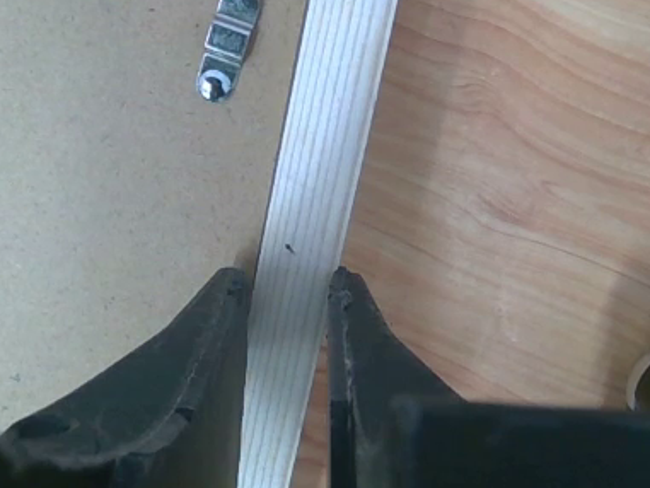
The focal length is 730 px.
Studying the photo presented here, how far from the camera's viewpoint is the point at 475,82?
150 millimetres

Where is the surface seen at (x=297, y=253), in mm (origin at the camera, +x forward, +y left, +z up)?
(142, 5, -2)

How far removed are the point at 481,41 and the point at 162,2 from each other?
6.4cm

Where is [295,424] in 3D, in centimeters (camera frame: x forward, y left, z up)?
(15.4, 0.6, -3.7)

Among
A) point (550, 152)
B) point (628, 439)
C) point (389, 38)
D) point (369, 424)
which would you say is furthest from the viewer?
point (550, 152)

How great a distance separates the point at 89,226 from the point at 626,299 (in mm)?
117

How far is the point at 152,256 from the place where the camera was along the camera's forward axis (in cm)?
15.4

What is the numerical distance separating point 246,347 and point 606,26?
9.7cm

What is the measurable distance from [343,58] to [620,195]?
6.8cm

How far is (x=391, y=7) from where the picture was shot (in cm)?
13.2

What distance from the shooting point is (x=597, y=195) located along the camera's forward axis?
156mm

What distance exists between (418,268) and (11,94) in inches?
3.65

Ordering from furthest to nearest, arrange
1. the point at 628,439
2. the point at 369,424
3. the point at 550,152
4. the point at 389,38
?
the point at 550,152
the point at 389,38
the point at 369,424
the point at 628,439

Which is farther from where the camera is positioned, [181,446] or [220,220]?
[220,220]

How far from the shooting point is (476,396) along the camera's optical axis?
17.7 cm

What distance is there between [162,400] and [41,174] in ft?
0.27

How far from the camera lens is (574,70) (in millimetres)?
149

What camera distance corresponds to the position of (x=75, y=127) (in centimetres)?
14.5

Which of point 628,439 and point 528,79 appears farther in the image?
point 528,79

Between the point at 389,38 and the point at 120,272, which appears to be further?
the point at 120,272

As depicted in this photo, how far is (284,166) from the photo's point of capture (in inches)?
5.46

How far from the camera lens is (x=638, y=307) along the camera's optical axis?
0.536 feet

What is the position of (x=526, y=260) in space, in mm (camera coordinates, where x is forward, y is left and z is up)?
(161, -44, -3)
